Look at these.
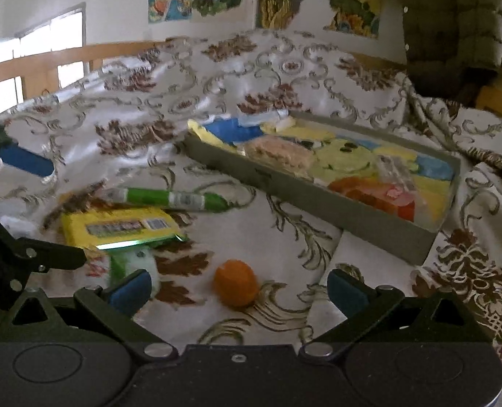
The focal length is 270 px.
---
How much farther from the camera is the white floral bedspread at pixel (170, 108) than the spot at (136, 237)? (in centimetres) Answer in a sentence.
Relative to the camera, the white floral bedspread at pixel (170, 108) is deeper than the spot at (136, 237) by 34.6 cm.

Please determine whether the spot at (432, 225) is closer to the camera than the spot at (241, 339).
No

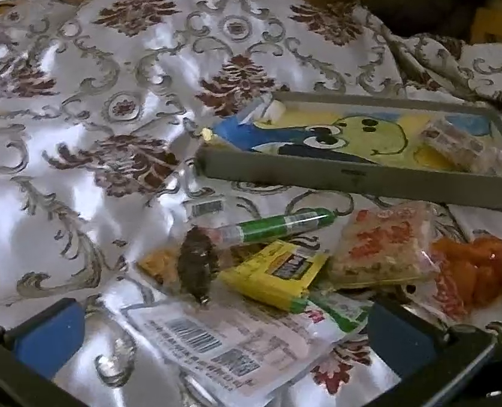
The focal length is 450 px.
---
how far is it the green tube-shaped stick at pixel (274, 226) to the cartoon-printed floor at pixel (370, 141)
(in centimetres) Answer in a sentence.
The 3D distance between the green tube-shaped stick at pixel (274, 226) and the cartoon-printed floor at pixel (370, 141) comes to 26.1 cm.

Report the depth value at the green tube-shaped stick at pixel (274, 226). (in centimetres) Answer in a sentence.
The green tube-shaped stick at pixel (274, 226) sits 36.8 cm from the camera.

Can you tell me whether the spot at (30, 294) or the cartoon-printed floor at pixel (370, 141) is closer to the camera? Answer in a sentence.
Looking at the spot at (30, 294) and the cartoon-printed floor at pixel (370, 141), the camera sits closer to the spot at (30, 294).

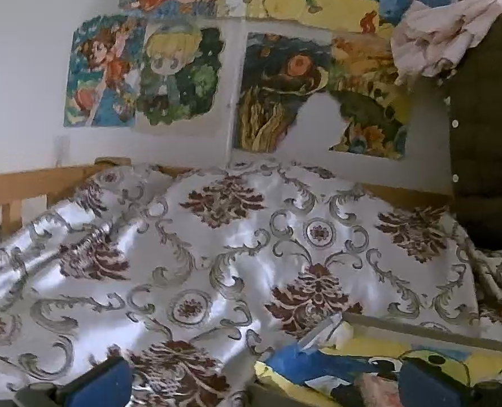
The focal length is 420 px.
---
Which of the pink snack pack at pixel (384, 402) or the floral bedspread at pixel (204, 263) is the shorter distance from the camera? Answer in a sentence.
The pink snack pack at pixel (384, 402) and the floral bedspread at pixel (204, 263) differ in depth, and the closer of them is the pink snack pack.

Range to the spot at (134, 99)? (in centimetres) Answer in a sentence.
The estimated depth of the spot at (134, 99) from the camera is 125.0 cm.

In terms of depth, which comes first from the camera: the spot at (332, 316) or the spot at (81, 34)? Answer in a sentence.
From the camera's viewpoint, the closer of the spot at (332, 316) and the spot at (81, 34) is the spot at (332, 316).

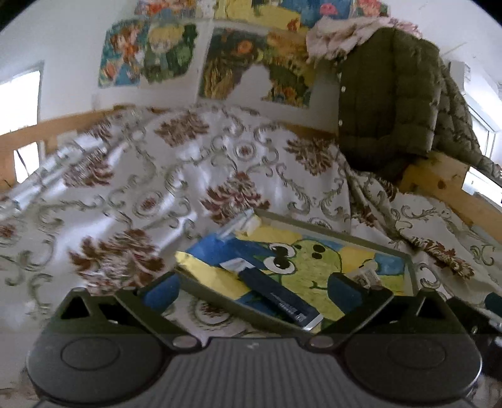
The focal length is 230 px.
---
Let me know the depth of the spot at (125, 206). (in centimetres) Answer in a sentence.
The camera is separated from the spot at (125, 206) by 43.4 cm.

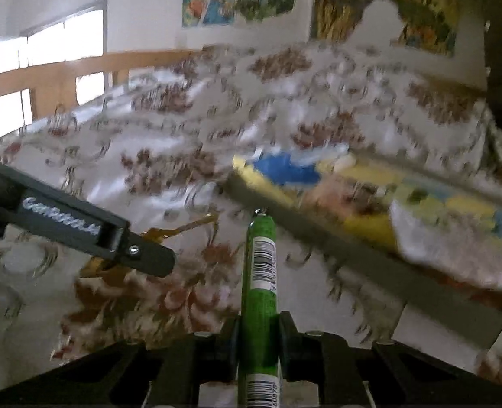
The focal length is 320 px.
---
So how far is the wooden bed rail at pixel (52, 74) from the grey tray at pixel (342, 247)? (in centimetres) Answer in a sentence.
A straight line from the wooden bed rail at pixel (52, 74) to the grey tray at pixel (342, 247) would be 67.2 cm long.

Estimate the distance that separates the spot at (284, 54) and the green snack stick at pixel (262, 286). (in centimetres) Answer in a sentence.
The segment joining the spot at (284, 54) and the green snack stick at pixel (262, 286) has a length of 78.7 cm.

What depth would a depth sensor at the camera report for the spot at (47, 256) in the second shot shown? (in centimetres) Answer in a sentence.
The image puts the spot at (47, 256) in the second shot shown at a depth of 30.5 cm.

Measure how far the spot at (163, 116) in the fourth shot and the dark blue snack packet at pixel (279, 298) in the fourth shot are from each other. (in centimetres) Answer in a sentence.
The segment joining the spot at (163, 116) in the fourth shot and the dark blue snack packet at pixel (279, 298) in the fourth shot has a length of 65.5 cm.

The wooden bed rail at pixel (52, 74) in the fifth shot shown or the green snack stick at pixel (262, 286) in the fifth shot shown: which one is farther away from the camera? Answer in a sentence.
Of the wooden bed rail at pixel (52, 74) in the fifth shot shown and the green snack stick at pixel (262, 286) in the fifth shot shown, the more distant from the viewpoint is the wooden bed rail.

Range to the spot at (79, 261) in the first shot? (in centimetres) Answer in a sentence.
By my estimate, the spot at (79, 261) in the first shot is 15.1 cm from the camera.

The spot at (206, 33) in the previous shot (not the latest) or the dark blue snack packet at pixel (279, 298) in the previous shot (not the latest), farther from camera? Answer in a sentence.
For the spot at (206, 33) in the previous shot (not the latest) versus the dark blue snack packet at pixel (279, 298) in the previous shot (not the latest), the deeper object is the spot at (206, 33) in the previous shot (not the latest).

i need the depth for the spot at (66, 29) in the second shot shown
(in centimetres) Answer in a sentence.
From the lens, the spot at (66, 29) in the second shot shown is about 74.6 cm away.

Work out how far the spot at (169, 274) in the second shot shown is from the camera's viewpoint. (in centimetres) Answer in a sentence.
The range from the camera to the spot at (169, 274) in the second shot shown is 30.3 cm.

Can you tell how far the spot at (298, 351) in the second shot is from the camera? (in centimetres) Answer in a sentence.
Along the camera's viewing axis, the spot at (298, 351) in the second shot is 24.6 cm out.

